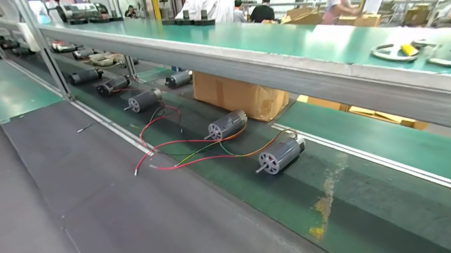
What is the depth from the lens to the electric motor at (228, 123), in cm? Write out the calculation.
Opposite edges: (204, 139), (246, 115)
True size parallel to the image plane ≈ 20.5 cm
Apparent size = √((246 - 204)² + (139 - 115)²) = 48 px
Focal length ≈ 190 px
Depth = focal length × true size / apparent size = 190 × 20.5 / 48 = 81.1 cm
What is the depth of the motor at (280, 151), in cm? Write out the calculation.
Opposite edges: (256, 173), (302, 137)
True size parallel to the image plane ≈ 19.9 cm
Apparent size = √((302 - 256)² + (173 - 137)²) = 58 px
Depth = focal length × true size / apparent size = 190 × 19.9 / 58 = 65.2 cm
